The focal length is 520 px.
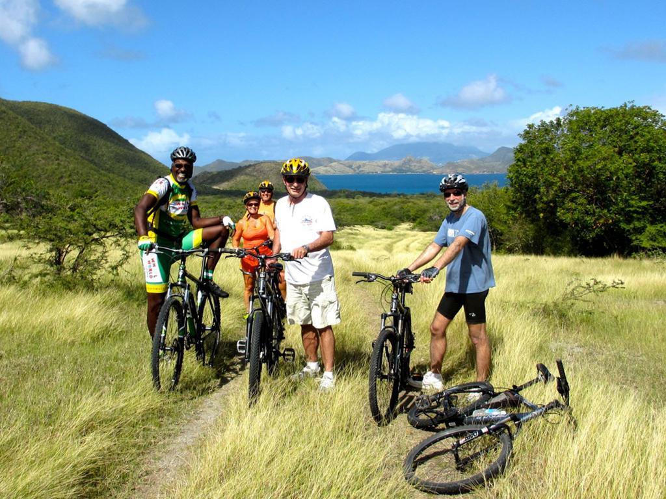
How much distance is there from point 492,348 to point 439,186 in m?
2.11

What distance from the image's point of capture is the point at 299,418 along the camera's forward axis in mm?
4047

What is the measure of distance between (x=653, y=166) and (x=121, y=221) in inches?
1052

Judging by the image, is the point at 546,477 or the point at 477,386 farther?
the point at 477,386

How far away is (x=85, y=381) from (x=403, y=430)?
9.28 feet

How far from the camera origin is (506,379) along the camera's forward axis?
5.13 m

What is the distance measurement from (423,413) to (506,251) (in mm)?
36497

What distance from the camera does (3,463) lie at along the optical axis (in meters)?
3.17

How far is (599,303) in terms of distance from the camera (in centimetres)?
976

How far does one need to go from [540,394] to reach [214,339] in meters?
3.42

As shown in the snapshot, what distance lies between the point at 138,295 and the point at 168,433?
4933 millimetres

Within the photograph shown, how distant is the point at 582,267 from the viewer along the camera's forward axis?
1811cm

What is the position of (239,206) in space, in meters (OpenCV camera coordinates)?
(-10.91, -5.02, 60.31)

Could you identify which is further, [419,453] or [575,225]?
[575,225]

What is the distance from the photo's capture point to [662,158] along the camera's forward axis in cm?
2641

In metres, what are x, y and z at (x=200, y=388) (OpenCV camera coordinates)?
(-1.29, 1.35, 5.06)

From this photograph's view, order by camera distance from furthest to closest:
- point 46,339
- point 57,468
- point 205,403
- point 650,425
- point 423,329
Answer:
point 423,329 > point 46,339 > point 205,403 > point 650,425 > point 57,468

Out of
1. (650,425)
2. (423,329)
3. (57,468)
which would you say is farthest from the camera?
(423,329)

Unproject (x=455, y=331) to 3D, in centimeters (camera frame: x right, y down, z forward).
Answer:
(163, 109, 689)

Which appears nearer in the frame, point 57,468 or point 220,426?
point 57,468

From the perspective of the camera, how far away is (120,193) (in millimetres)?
72875

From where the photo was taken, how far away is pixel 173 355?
484 cm

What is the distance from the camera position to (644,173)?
27250mm
